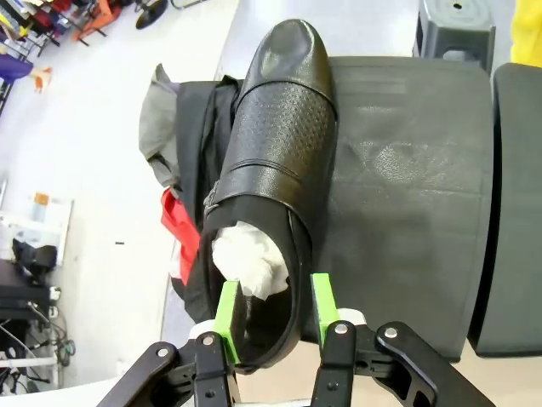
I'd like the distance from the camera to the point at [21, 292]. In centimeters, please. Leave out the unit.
156.2

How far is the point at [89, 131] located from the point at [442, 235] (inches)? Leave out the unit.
100.9

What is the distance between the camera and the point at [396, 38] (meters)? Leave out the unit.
1.307

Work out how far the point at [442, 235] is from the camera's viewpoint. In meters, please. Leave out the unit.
0.216

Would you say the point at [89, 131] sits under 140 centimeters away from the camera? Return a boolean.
false

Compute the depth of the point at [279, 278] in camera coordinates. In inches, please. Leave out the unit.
7.6

